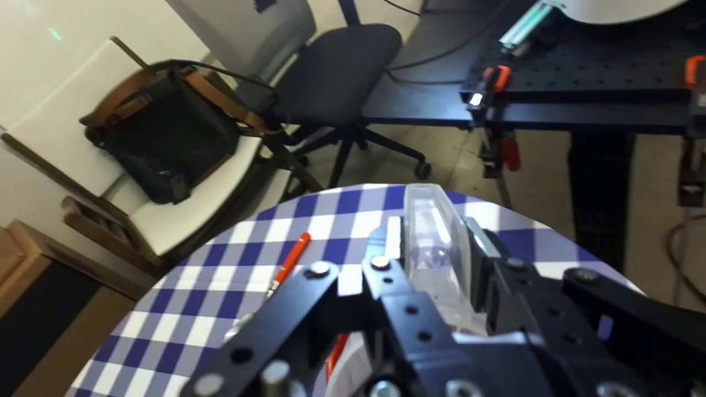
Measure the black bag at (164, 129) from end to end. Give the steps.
Physical size ≈ 32.5 cm
Opposite edges: (124, 168), (201, 94)
Size in pixels = sqrt((201 - 124)^2 + (168 - 94)^2) = 107 px
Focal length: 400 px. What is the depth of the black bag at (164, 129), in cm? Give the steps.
Distance from the camera = focal length * physical size / size in pixels = 400 * 32.5 / 107 = 121.5 cm
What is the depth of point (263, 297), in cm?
62.9
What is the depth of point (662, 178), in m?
1.252
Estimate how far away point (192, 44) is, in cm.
158.6
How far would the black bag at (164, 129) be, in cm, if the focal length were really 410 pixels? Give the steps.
Distance from the camera = focal length * physical size / size in pixels = 410 * 32.5 / 107 = 124.5 cm
